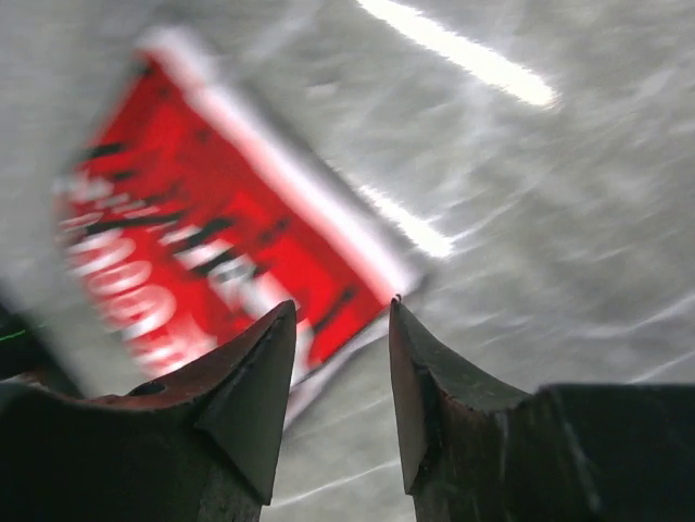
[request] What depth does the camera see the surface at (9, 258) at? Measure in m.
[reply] 0.477 meters
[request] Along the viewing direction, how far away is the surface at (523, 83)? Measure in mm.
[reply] 181 millimeters
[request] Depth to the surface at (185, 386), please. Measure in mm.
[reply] 78 millimeters
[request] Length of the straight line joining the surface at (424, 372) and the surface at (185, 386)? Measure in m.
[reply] 0.046 meters
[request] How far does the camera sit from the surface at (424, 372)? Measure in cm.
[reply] 8.6 centimeters
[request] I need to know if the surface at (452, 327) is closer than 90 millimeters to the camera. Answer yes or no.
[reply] no
